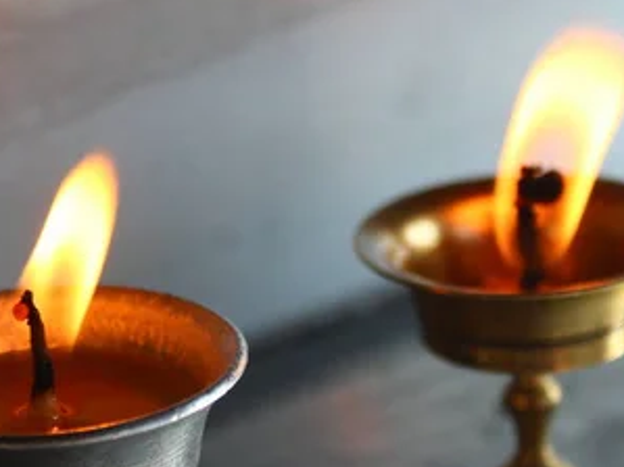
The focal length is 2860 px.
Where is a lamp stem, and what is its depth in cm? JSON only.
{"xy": [533, 415], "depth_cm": 52.4}
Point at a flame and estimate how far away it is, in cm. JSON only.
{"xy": [564, 132], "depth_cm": 64.3}
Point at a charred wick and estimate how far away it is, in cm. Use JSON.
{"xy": [529, 219], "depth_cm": 51.1}
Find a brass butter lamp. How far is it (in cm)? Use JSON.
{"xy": [539, 292], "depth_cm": 49.3}
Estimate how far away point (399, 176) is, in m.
0.639
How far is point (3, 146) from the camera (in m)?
0.564
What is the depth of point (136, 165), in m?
0.587
